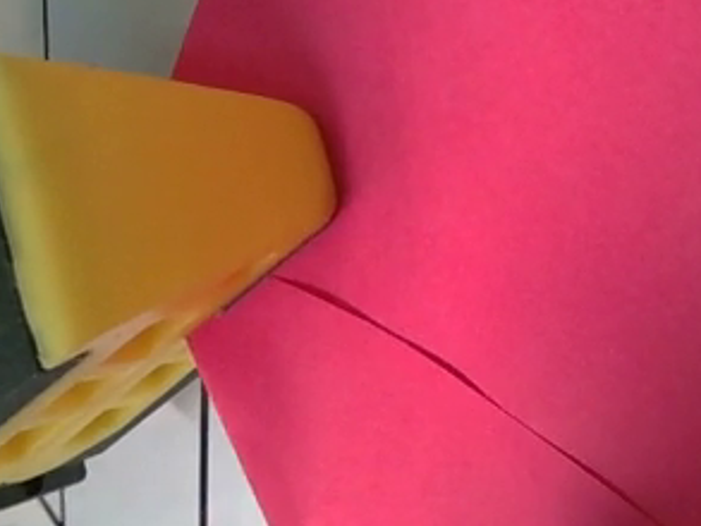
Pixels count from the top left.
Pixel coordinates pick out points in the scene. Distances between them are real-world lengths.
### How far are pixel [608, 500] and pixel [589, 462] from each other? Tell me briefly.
Close to 4 millimeters.

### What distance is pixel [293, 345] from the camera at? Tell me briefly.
About 139 millimeters.

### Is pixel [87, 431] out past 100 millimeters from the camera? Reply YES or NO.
YES

